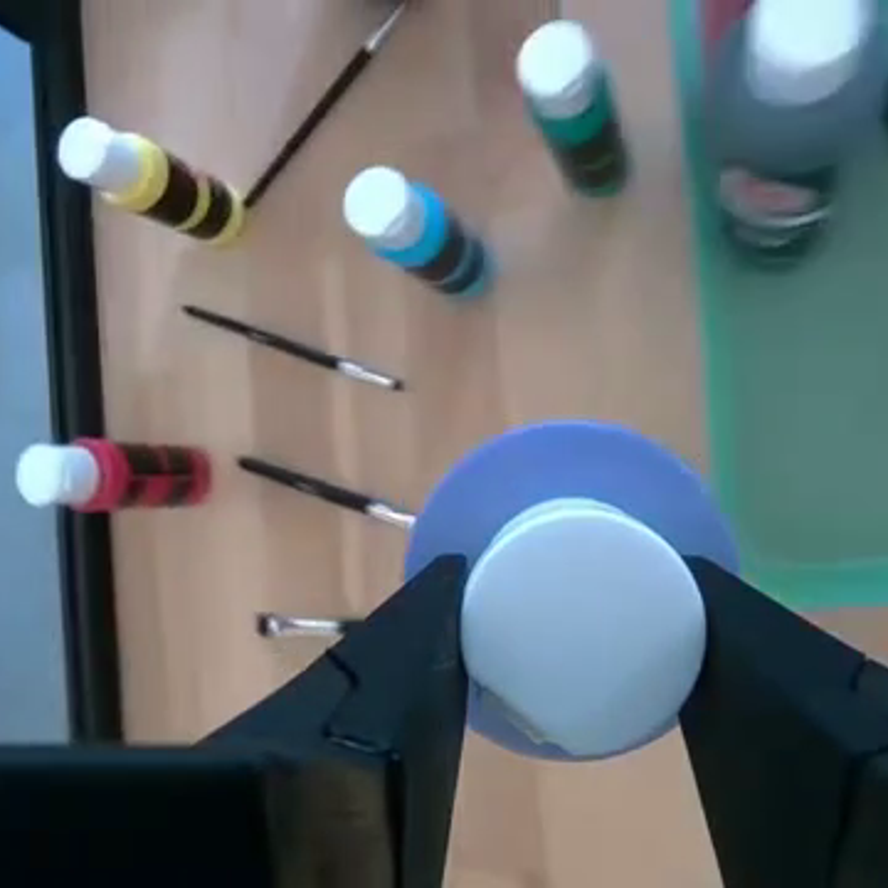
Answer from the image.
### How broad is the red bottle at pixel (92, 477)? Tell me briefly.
About 31mm, judging by the image.

